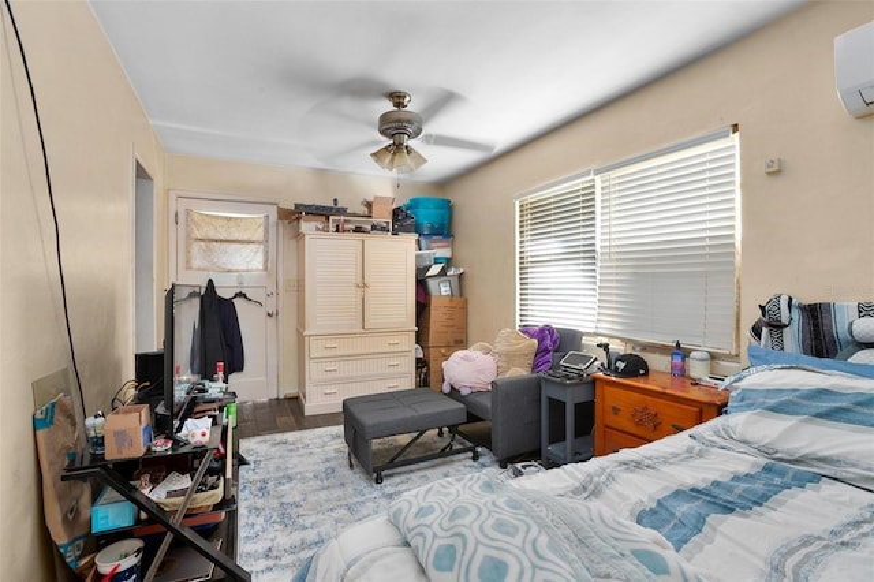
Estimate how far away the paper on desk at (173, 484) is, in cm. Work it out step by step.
Opposite edges: (149, 493), (190, 476)
Actual size: about 15.7 cm
Size in pixels = sqrt((190 - 149)^2 + (493 - 476)^2) = 44 px
Focal length: about 400 px
Distance = focal length * actual size / size in pixels = 400 * 15.7 / 44 = 142.7 cm
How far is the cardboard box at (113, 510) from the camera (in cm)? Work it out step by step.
Opposite edges: (107, 486), (107, 532)
Actual size: about 15.1 cm
Size in pixels = 532 - 486 = 46 px
Distance = focal length * actual size / size in pixels = 400 * 15.1 / 46 = 131.3 cm
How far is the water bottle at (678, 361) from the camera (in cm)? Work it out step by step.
Opposite edges: (678, 340), (677, 377)
Actual size: about 22.2 cm
Size in pixels = sqrt((678 - 677)^2 + (377 - 340)^2) = 37 px
Distance = focal length * actual size / size in pixels = 400 * 22.2 / 37 = 240.0 cm
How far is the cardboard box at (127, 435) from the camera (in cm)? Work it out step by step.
Opposite edges: (127, 405), (127, 459)
Actual size: about 17.2 cm
Size in pixels = 459 - 405 = 54 px
Distance = focal length * actual size / size in pixels = 400 * 17.2 / 54 = 127.4 cm
